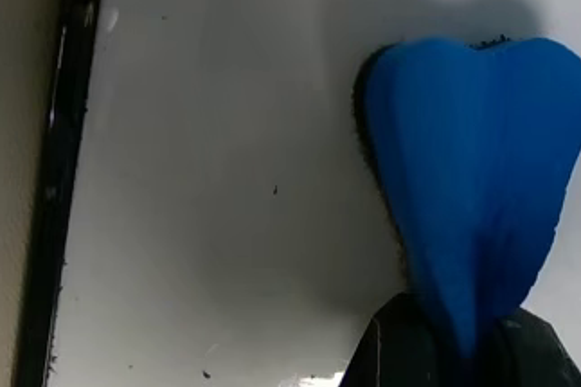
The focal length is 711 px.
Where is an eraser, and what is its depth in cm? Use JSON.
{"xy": [475, 160], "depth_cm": 10.7}
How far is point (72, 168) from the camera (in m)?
0.104
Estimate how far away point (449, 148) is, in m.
0.105
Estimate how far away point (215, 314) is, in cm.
11.9
